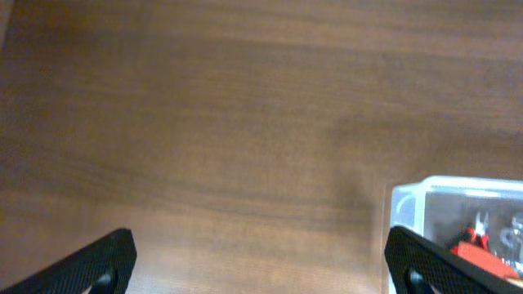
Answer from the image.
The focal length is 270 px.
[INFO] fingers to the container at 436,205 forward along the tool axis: 0.223 meters
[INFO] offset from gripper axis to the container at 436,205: 0.243 meters to the right; 0.161 meters down
